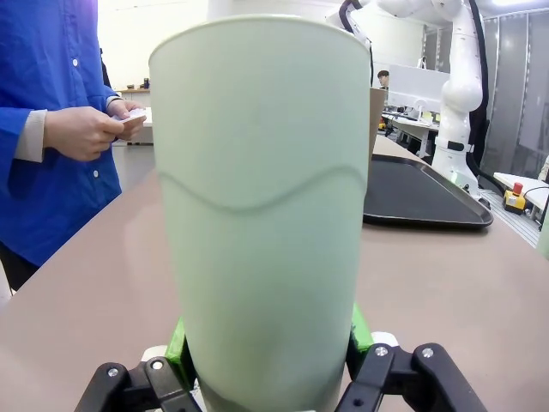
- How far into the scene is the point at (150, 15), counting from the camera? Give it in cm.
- 330.9 centimeters
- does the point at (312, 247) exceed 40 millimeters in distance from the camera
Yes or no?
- yes
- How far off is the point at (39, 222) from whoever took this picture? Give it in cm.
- 40.5 centimeters
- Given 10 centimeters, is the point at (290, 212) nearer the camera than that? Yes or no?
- yes
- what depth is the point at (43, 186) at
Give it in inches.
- 15.8 inches
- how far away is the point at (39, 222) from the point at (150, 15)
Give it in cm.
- 407.7 centimeters
